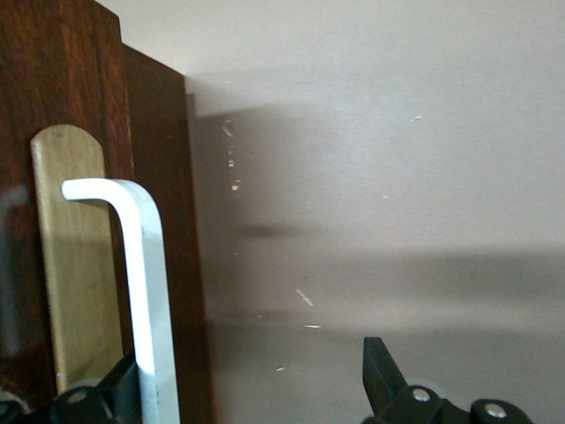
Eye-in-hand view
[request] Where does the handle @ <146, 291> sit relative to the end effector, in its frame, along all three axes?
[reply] Shift 1.5 inches to the left, 1.5 inches up and 1.6 inches back.
